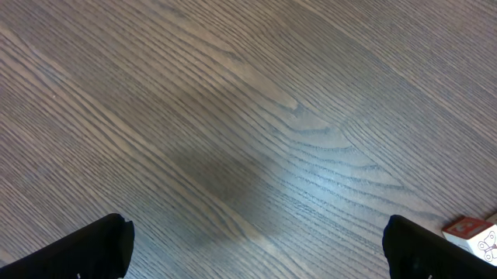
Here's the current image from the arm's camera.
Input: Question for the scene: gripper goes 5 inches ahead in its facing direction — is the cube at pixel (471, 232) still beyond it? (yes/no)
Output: no
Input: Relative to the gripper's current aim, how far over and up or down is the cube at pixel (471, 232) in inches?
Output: The alignment correction needed for the cube at pixel (471, 232) in the gripper's own frame is 7.9 inches right and 4.0 inches down.
